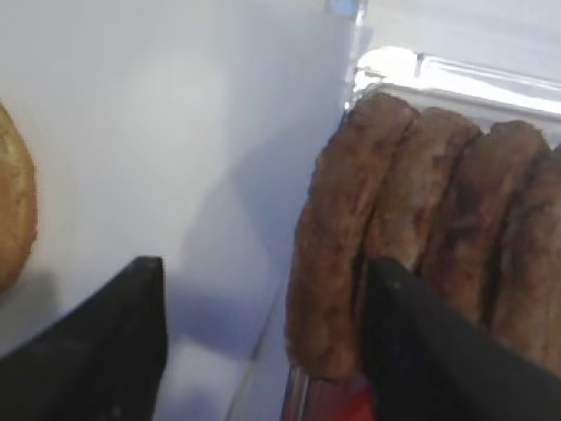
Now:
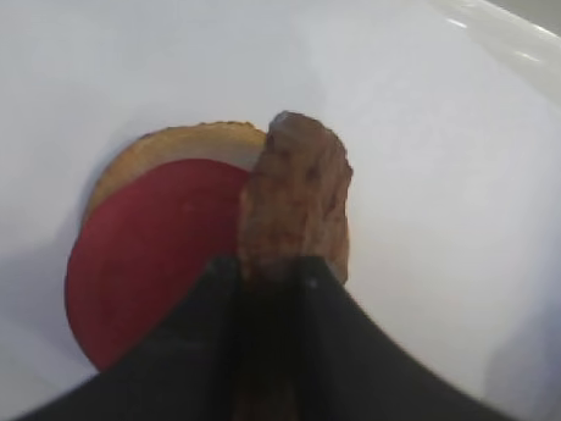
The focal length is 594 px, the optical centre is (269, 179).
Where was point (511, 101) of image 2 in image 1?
out of view
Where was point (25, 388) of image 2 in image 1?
out of view
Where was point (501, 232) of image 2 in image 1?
[199, 115]
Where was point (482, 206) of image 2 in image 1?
[173, 94]
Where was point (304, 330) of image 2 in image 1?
on the gripper
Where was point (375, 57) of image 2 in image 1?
out of view
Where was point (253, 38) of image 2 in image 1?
out of view
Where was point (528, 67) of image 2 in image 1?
out of view
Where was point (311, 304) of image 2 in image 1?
on the gripper
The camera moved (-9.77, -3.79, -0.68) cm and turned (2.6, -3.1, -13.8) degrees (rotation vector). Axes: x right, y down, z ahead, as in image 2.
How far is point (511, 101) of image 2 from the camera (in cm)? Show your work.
Match in image 1: out of view, so can't triangulate
Depth by eye ≈ 23.0 cm
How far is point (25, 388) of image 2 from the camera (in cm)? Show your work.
Match in image 1: out of view, so can't triangulate
Depth by eye ≈ 21.6 cm
